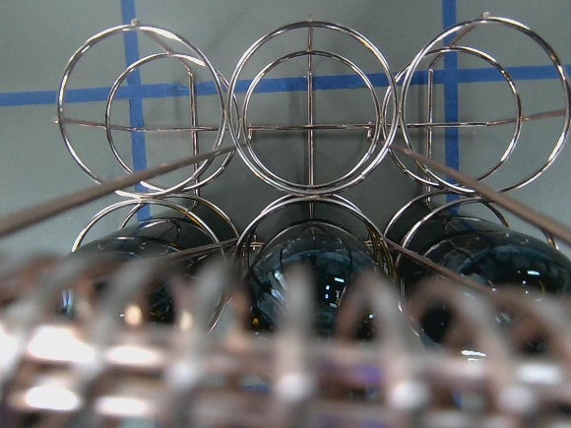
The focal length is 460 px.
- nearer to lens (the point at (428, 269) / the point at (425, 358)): The point at (425, 358)
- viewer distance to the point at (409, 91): 13.0 inches
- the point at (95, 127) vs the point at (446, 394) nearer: The point at (446, 394)
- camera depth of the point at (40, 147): 13.8 inches
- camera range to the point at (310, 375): 5.4 inches
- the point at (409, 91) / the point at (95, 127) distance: 9.3 inches
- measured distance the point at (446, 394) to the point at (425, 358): 0.5 inches
